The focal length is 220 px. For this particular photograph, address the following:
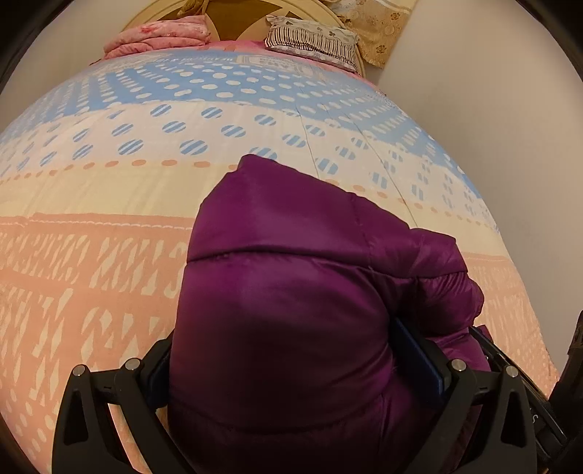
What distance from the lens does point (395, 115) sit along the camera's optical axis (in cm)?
52.0

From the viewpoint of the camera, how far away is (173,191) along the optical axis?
15.2 cm

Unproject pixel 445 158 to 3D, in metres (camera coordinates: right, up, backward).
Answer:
(0.394, 0.245, -0.449)

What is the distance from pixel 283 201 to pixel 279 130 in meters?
0.21

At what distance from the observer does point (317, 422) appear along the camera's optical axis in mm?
64

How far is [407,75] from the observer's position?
3.731 ft

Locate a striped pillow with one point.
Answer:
(310, 40)

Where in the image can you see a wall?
[492,109]

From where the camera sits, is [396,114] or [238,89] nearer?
[238,89]

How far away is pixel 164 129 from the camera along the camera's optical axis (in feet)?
0.63

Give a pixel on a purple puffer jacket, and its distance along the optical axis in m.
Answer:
(292, 292), 0.069 m

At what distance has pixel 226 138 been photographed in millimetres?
209

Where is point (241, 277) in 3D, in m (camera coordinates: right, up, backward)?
(-0.016, -0.008, -0.068)

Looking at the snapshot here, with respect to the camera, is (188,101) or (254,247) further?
(188,101)

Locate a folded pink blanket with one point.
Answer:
[157, 37]

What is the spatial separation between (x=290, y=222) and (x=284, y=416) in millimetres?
69

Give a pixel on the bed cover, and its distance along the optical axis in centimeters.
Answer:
[109,182], 13.7 centimeters

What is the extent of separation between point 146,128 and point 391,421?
32.1 cm

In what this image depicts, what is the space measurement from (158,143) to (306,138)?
6.89 inches

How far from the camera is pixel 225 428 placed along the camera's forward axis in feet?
0.20

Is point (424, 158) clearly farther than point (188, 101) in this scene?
Yes

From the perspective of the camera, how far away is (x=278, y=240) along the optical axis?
74 millimetres
